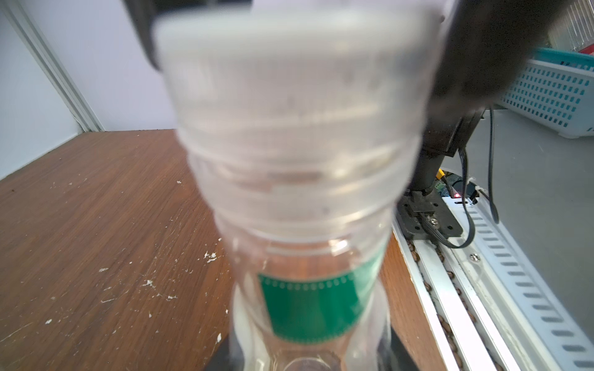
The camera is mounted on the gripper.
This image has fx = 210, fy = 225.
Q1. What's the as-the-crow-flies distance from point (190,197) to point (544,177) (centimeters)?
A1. ~58.2 cm

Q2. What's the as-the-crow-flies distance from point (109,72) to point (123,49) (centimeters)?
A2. ~7.2 cm

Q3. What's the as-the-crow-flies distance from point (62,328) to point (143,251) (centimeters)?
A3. ~9.2 cm

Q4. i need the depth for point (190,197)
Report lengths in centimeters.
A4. ~33.8 cm

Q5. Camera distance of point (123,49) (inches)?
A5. ~18.8 in

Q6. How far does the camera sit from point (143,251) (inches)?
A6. ~10.5 in

